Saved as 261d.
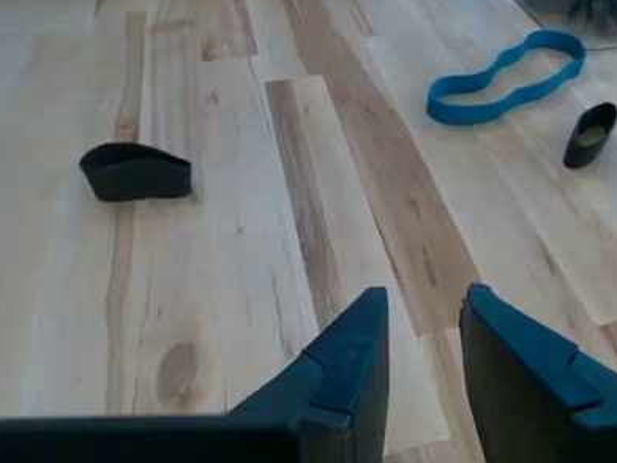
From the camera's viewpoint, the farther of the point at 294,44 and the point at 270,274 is the point at 294,44.
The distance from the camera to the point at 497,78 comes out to 37.5 cm.
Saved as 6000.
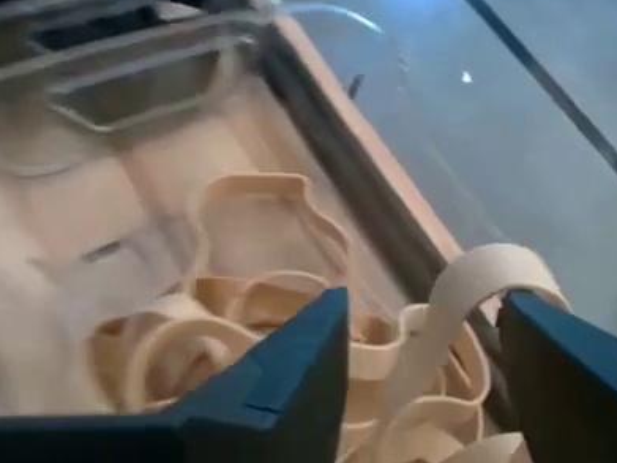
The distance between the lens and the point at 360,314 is 23.4 cm.
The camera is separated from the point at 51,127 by 27.8 cm.
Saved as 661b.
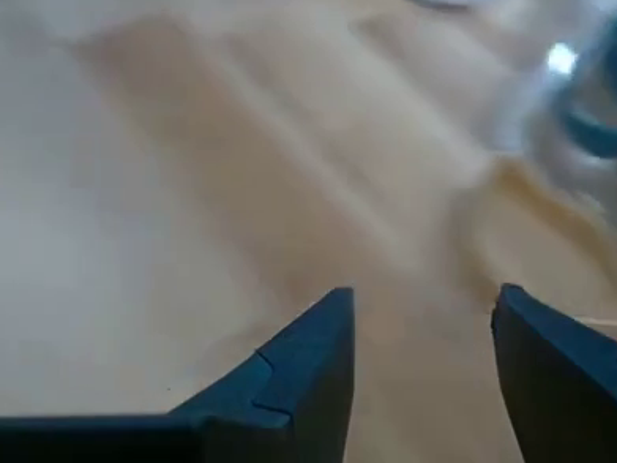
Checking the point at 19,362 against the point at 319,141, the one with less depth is the point at 19,362.
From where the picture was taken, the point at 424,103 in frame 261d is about 36.0 cm away.
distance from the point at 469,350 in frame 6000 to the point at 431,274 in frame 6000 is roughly 4.9 cm
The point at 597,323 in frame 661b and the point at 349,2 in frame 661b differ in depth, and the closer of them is the point at 597,323 in frame 661b.
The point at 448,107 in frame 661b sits 18.9 cm from the camera.
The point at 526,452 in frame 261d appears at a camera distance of 6.7 cm.
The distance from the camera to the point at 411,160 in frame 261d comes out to 32.2 cm.
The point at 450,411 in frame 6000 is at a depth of 20.9 cm.
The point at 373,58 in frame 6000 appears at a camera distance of 158.7 cm.
